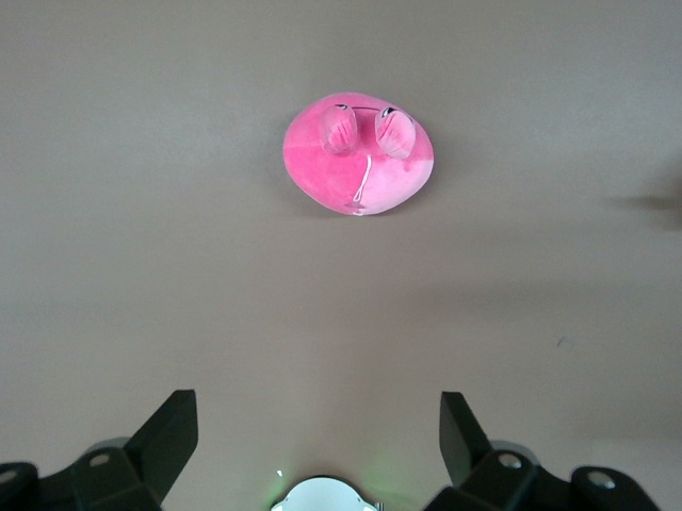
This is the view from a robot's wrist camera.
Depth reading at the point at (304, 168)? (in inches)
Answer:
20 in
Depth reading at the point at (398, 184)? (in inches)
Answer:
20 in
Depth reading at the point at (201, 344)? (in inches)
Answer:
26 in
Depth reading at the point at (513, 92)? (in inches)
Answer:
23 in
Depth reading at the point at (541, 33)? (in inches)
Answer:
22 in
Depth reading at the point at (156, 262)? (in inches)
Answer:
25 in
